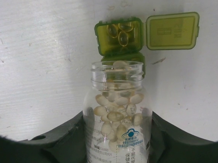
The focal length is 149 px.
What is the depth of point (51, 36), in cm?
14.3
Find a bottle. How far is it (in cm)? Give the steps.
Position in the image: (117, 159)
Edge pixels: (84, 121), (151, 121)
Apparent size = 151 − 84 = 67 px
True size ≈ 4.7 cm
Depth = focal length × true size ÷ apparent size = 149 × 4.7 ÷ 67 = 10.5 cm
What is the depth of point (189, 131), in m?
0.227
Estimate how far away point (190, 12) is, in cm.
11.1
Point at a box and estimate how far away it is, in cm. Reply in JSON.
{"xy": [99, 41], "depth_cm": 12.9}
